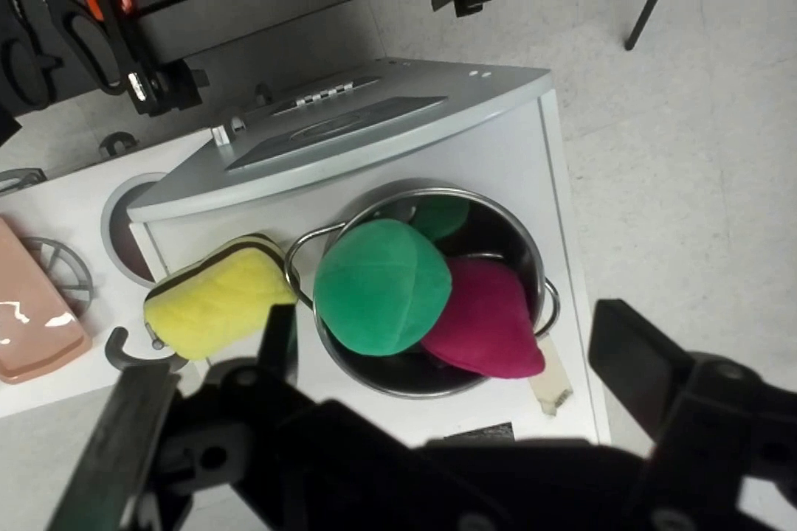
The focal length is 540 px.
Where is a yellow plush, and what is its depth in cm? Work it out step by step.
Position in the image: (221, 299)
Endpoints: (152, 338), (283, 263)
Apparent span = sqrt((283 - 152)**2 + (338 - 263)**2) = 151 px
Real span ~ 8.6 cm
Depth = focal length * real span / apparent span = 540 * 8.6 / 151 = 30.8 cm
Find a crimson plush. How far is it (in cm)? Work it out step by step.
Position in the image: (490, 318)
Endpoints: (476, 373), (509, 269)
Apparent span = sqrt((509 - 476)**2 + (373 - 269)**2) = 109 px
Real span ~ 5.7 cm
Depth = focal length * real span / apparent span = 540 * 5.7 / 109 = 28.2 cm
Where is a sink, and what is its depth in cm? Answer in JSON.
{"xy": [108, 222], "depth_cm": 69.8}
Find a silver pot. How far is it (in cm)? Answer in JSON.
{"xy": [497, 232], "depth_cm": 28.6}
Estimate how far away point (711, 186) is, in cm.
109.8
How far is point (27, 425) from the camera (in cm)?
130.9
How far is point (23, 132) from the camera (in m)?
1.078
